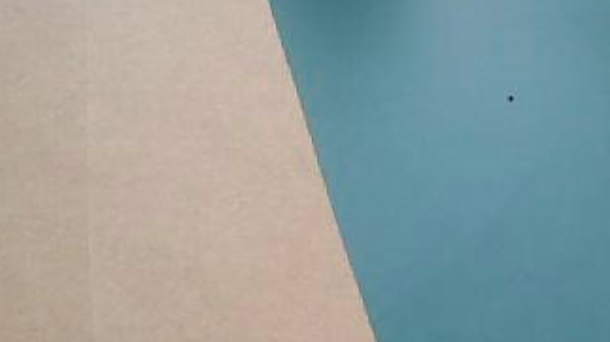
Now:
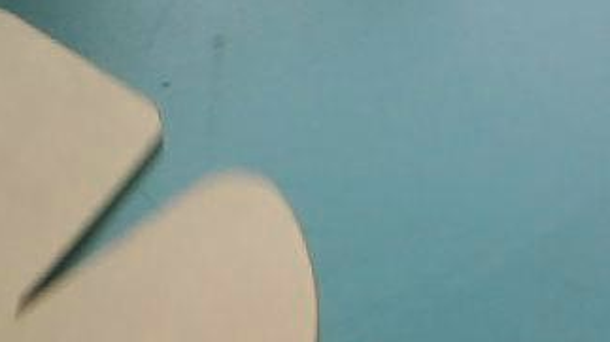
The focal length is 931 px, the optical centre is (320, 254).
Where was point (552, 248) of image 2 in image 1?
[418, 306]
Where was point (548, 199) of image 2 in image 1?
[414, 261]
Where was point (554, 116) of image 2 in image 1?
[418, 185]
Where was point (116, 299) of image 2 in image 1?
out of view
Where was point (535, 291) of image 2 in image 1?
out of view
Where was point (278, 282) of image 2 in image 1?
out of view
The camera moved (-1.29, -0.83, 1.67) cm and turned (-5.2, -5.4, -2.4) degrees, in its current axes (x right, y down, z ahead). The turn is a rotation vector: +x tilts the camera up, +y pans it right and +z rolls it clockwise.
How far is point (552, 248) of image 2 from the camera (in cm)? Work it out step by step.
In image 1: (418, 306)
Lens distortion: small
With the camera's turn undone = (418, 306) rotated by (5.2, 5.4, 2.4) degrees = (507, 228)
Shift in x = 507 - 552 = -45 px
Pixels from centre = 507 - 320 = 187 px
Depth = (focal length * move right - pixels from centre * move ahead) / shift = (931 * (-1.29) - 187 * 1.67) / (-45) = (-1200.99 - 312.29) / (-45) = -1513.28 / (-45) = 33.6 cm
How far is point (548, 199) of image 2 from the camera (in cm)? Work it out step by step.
In image 1: (414, 261)
Lens distortion: small
With the camera's turn undone = (414, 261) rotated by (5.2, 5.4, 2.4) degrees = (506, 182)
Shift in x = 506 - 548 = -42 px
Pixels from centre = 506 - 320 = 186 px
Depth = (focal length * move right - pixels from centre * move ahead) / shift = (931 * (-1.29) - 186 * 1.67) / (-42) = (-1200.99 - 310.62) / (-42) = -1511.61 / (-42) = 36.0 cm
